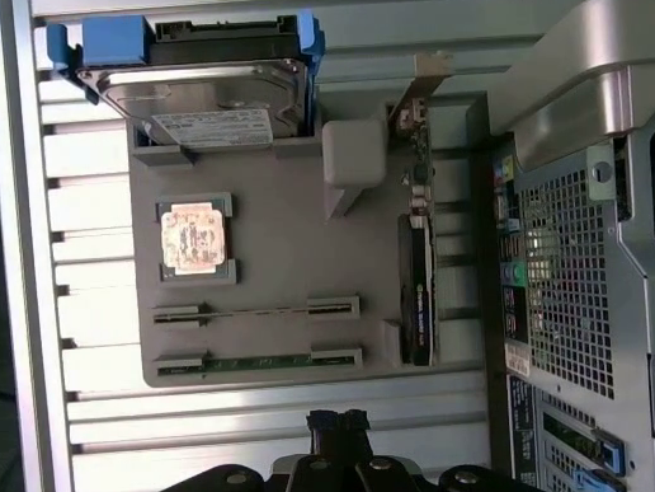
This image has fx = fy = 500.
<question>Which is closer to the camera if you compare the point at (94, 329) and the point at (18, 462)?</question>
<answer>point at (94, 329)</answer>
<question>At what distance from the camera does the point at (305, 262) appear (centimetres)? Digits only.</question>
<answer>36.2</answer>
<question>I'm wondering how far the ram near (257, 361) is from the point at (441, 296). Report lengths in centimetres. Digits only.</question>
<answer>14.4</answer>
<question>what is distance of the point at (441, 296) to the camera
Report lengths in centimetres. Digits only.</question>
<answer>37.4</answer>
